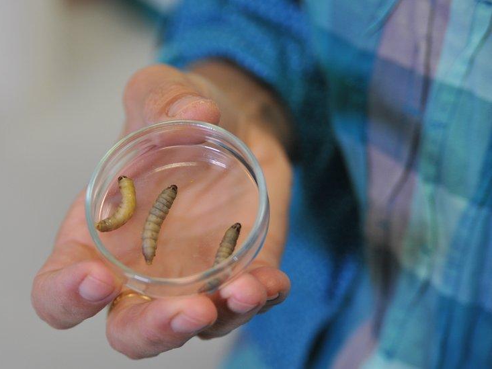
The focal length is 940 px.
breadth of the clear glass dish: 0.058 meters
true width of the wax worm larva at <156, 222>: 0.005 meters
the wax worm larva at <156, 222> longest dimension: 0.025 meters
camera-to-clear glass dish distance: 0.302 meters
